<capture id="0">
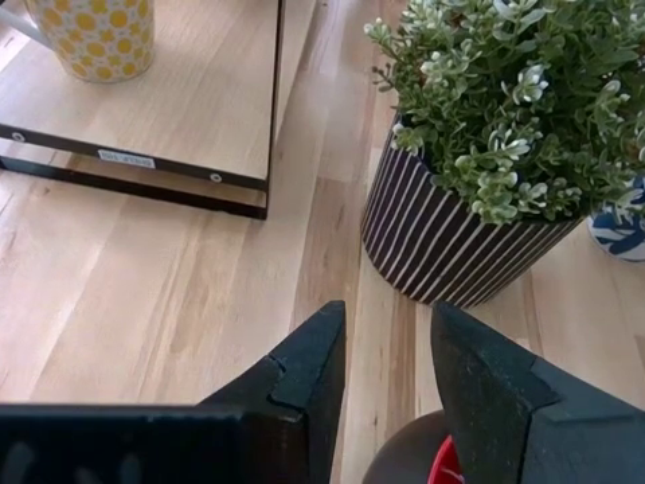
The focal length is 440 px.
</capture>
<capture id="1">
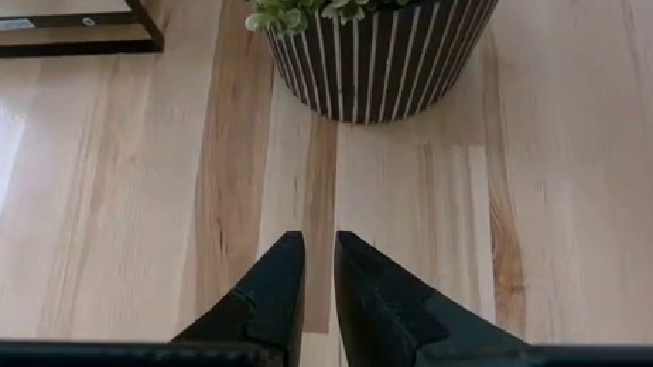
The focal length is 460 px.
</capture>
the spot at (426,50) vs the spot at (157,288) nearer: The spot at (426,50).
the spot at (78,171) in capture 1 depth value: 0.293 meters.
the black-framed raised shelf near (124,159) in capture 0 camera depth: 0.303 meters.
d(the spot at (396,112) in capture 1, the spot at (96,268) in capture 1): 0.207 meters.
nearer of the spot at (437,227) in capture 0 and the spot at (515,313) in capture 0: The spot at (437,227) in capture 0.
